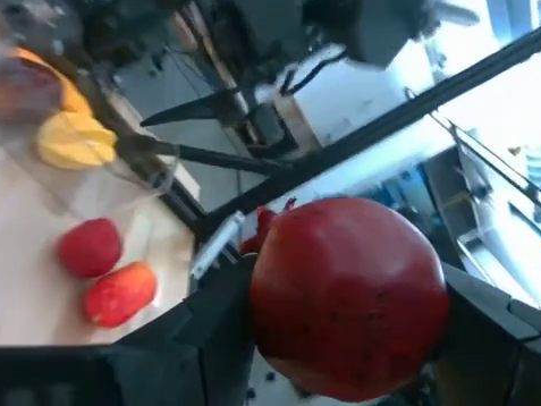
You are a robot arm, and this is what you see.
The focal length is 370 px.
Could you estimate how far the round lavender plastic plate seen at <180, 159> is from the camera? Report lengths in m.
not found
What depth does the camera see point <441, 296> at? Report lengths in m.
0.077 metres
